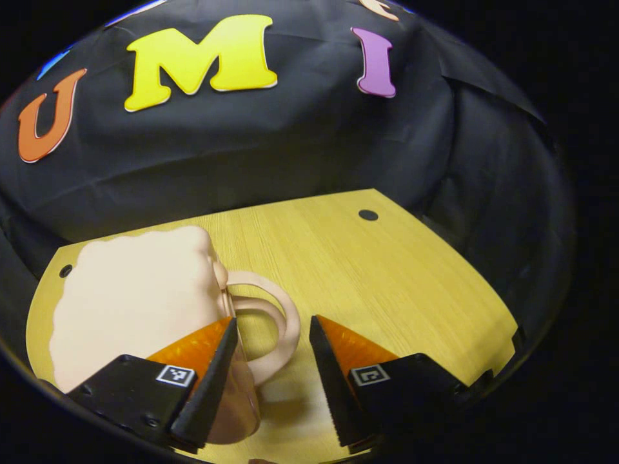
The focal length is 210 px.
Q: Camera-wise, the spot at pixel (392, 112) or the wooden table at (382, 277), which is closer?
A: wooden table at (382, 277)
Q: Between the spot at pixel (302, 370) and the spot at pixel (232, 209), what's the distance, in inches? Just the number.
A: 17.0
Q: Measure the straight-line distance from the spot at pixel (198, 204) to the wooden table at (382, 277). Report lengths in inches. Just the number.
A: 17.3
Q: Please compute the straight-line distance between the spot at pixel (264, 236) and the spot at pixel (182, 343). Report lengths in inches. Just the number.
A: 13.3
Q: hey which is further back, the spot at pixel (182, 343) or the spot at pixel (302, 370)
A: spot at pixel (302, 370)
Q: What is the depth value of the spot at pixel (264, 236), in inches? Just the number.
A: 16.3
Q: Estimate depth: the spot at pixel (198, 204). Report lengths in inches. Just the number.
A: 17.3
